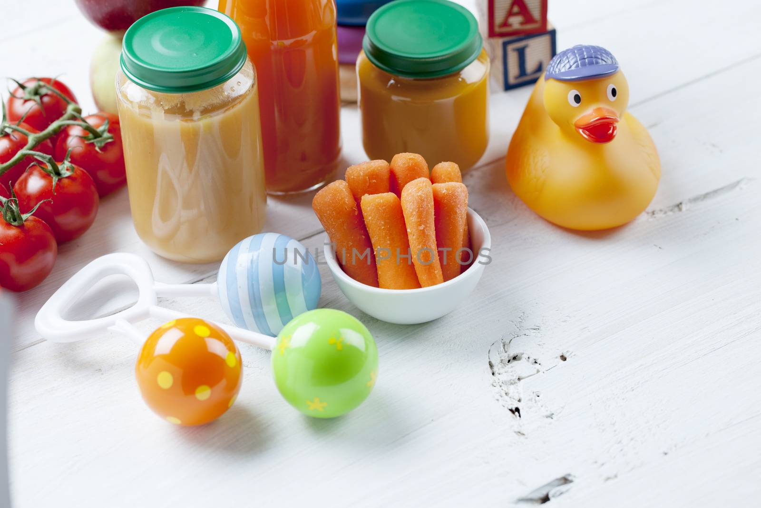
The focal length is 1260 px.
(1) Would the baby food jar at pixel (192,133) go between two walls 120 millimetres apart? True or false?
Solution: true
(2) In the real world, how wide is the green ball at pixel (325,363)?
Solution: 44 millimetres
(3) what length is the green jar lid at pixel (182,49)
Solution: 55 millimetres
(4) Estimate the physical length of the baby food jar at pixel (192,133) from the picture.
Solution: 117 millimetres
